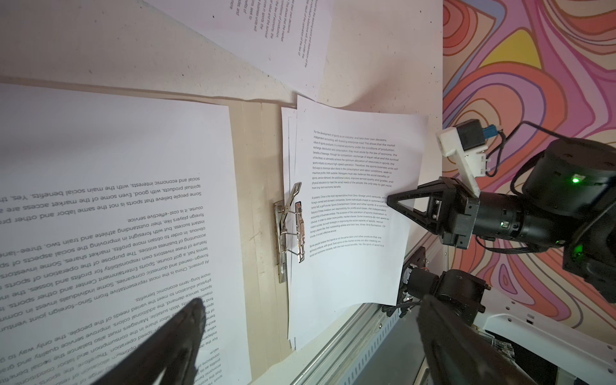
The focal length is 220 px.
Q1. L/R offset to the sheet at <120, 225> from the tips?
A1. 14.5 cm to the left

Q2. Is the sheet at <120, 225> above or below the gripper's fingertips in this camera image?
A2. above

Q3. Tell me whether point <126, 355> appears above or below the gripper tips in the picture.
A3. below

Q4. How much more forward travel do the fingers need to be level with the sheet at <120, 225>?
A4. 8.0 cm

